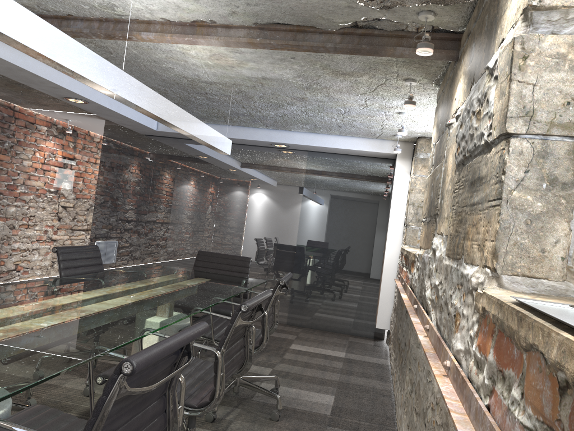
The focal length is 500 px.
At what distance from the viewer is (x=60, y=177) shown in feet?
18.0

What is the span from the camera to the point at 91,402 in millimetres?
1620

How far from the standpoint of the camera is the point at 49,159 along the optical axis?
5.27m

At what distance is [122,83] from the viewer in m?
2.20

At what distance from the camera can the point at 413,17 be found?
2.24 meters

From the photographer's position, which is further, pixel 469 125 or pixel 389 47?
pixel 389 47

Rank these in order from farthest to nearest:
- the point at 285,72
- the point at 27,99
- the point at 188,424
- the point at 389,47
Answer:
the point at 27,99 → the point at 285,72 → the point at 389,47 → the point at 188,424

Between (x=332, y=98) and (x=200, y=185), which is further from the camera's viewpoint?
(x=200, y=185)

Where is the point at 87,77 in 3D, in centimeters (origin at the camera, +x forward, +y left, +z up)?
(194, 78, 54)

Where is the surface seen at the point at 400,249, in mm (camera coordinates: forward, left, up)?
(5129, -1171, -350)

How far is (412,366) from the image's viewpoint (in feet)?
8.51

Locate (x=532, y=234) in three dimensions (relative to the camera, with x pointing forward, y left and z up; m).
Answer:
(1.18, -0.58, -0.05)

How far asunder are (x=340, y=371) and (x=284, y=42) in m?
2.72

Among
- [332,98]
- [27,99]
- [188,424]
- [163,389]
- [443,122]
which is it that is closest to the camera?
[163,389]

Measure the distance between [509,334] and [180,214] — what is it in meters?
5.36

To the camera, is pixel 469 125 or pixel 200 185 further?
pixel 200 185

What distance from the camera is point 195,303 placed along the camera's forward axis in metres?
2.47

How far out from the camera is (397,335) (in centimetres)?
410

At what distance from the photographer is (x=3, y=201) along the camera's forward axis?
15.4 feet

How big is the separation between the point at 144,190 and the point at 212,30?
12.4ft

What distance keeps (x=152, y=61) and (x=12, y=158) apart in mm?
2199

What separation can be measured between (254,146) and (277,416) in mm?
3572

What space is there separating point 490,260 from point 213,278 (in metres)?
2.51
